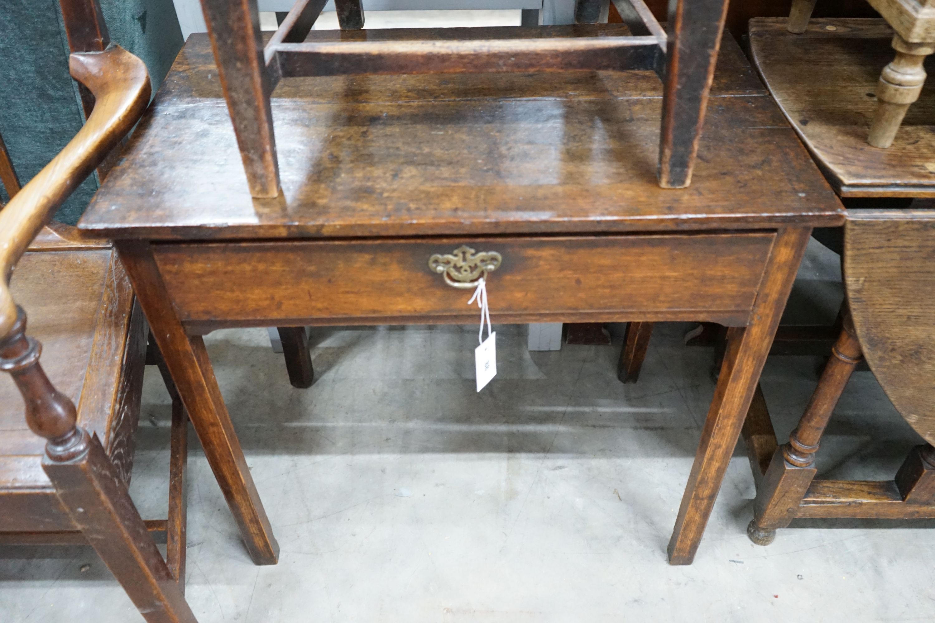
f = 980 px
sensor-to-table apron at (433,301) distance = 107.6 cm
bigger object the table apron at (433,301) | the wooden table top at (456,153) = the wooden table top
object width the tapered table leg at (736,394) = 4.3 cm
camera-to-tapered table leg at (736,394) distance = 118.7 cm
